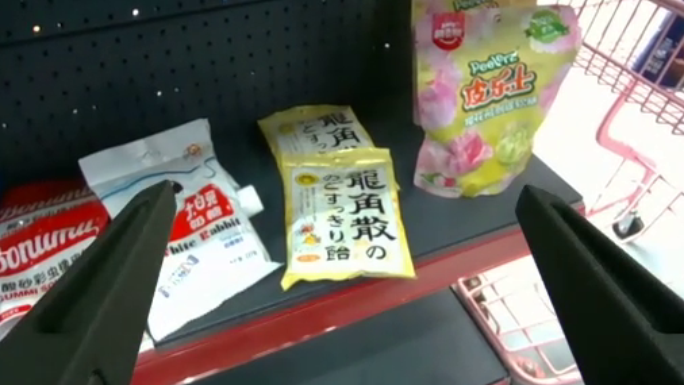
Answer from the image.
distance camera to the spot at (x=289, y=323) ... 43 centimetres
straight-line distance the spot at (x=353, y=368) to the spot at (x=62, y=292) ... 78 centimetres
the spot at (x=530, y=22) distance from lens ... 47 centimetres
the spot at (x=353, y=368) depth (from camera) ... 80 centimetres
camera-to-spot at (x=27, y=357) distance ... 7 centimetres
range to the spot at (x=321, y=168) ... 54 centimetres
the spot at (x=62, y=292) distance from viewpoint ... 8 centimetres
